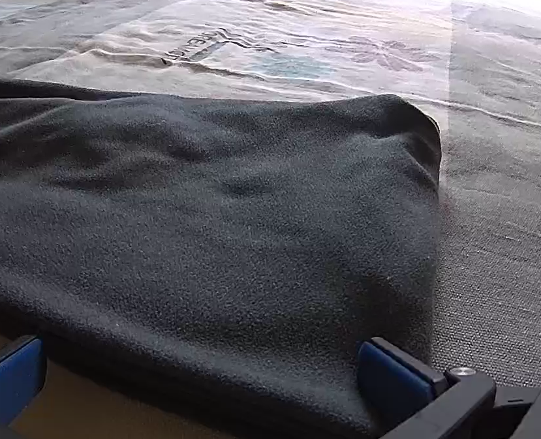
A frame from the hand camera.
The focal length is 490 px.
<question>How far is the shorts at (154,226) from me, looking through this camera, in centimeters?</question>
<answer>19.1 cm, roughly.</answer>
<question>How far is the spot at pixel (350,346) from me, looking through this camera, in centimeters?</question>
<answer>15.0 cm, roughly.</answer>
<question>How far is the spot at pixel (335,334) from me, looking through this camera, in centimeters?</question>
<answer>15.3 cm, roughly.</answer>
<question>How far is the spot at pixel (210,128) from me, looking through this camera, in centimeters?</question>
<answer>25.2 cm, roughly.</answer>
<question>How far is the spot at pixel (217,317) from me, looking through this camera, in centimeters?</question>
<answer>15.5 cm, roughly.</answer>
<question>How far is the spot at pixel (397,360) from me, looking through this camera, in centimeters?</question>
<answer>11.7 cm, roughly.</answer>
